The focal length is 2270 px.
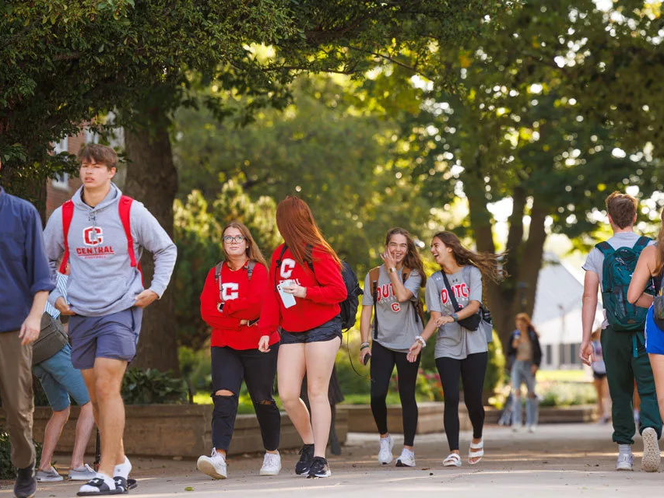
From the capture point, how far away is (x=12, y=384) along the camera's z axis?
12835 mm

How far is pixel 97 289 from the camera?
13873mm

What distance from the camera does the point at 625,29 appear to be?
32.1 m

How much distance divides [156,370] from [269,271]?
825cm

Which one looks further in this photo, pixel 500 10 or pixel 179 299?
pixel 179 299

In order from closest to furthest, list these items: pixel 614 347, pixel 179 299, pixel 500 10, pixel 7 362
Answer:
1. pixel 7 362
2. pixel 614 347
3. pixel 500 10
4. pixel 179 299

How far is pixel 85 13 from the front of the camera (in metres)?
16.5

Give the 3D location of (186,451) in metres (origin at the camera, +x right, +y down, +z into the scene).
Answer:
(-1.47, 2.04, 22.87)

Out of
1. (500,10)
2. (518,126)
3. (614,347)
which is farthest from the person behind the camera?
(518,126)

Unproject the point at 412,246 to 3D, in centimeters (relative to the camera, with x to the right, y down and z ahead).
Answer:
(73, -2, 2062)

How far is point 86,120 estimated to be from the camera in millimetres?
20274

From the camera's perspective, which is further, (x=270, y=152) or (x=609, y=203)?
(x=270, y=152)

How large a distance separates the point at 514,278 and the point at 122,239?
46.0 m

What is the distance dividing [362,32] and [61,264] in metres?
7.96

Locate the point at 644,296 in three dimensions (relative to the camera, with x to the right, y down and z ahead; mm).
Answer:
(2278, 348, 16522)

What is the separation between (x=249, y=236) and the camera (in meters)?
17.6

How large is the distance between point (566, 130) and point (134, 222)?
127ft

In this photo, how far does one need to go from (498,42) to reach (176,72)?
12700 millimetres

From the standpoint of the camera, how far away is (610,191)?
51.9 m

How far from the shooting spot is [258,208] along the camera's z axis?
60758mm

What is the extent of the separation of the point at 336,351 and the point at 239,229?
1.34 meters

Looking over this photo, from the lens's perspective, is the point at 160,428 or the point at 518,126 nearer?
the point at 160,428

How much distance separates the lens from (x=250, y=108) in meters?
32.3
